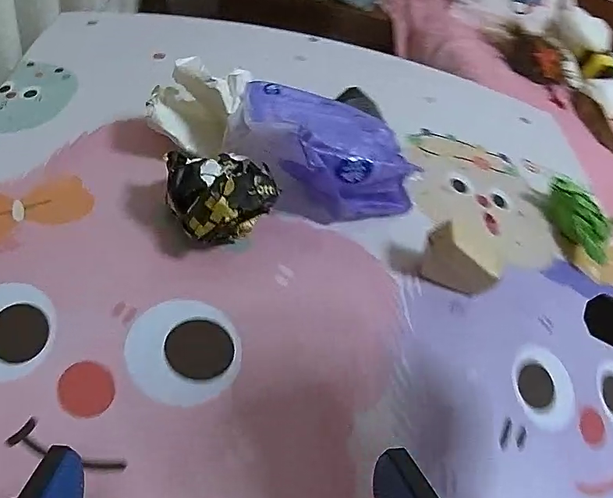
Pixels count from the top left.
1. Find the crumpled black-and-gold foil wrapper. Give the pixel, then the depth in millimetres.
(221, 197), 292 mm
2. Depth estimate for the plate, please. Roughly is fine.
plate not visible
